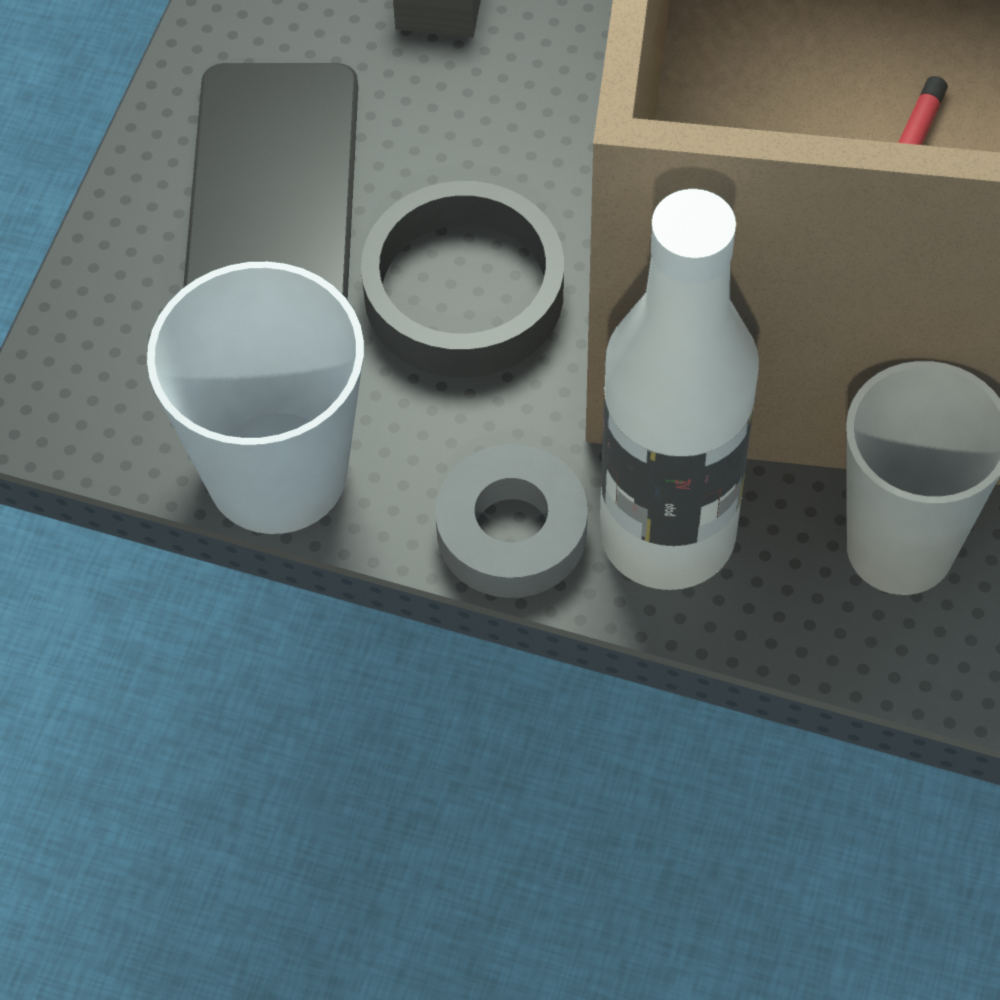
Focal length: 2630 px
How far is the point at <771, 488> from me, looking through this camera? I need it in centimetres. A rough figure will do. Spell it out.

one hundred sixteen centimetres

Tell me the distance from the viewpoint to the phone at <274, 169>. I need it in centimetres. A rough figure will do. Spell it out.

one hundred twenty-four centimetres

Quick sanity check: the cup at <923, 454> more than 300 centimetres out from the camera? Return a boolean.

false

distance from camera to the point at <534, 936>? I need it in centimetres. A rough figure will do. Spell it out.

one hundred ninety-one centimetres

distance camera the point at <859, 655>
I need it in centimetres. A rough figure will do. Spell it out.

one hundred twelve centimetres

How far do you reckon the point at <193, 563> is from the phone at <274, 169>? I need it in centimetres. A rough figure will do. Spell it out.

eighty-six centimetres

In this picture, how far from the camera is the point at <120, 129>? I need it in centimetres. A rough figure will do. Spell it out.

one hundred twenty-six centimetres

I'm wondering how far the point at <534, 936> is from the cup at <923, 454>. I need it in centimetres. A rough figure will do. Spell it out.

eighty-seven centimetres

